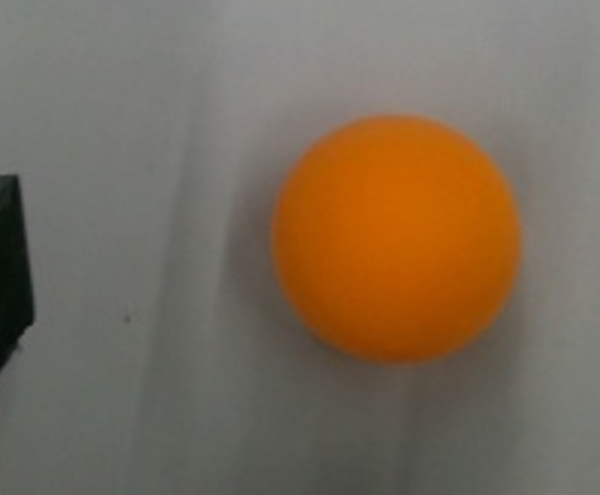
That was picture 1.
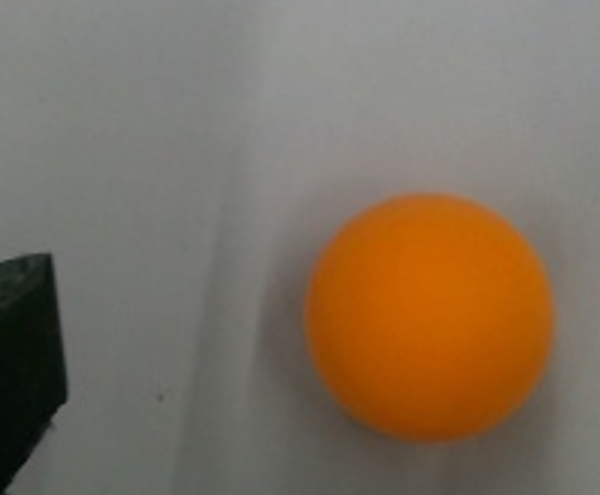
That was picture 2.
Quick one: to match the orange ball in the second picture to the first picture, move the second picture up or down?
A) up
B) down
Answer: A
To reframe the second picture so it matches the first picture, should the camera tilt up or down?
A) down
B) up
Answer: A
